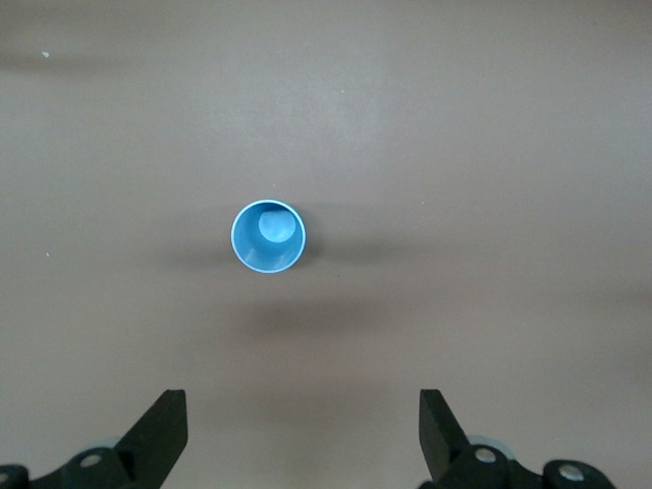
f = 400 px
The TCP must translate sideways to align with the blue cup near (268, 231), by 7 centimetres left.
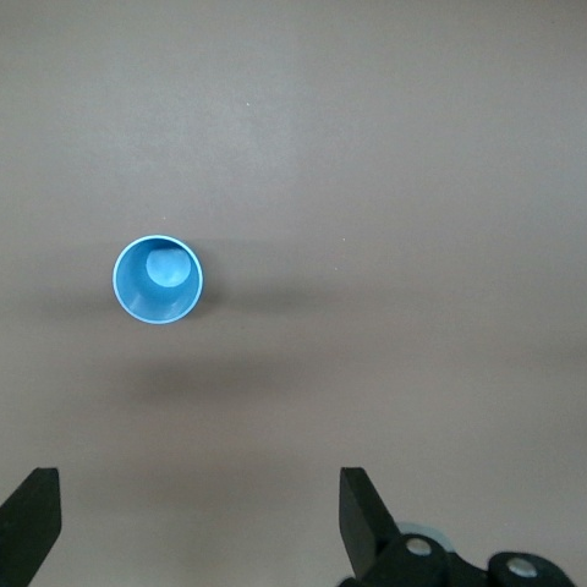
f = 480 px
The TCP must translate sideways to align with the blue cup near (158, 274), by 7 centimetres left.
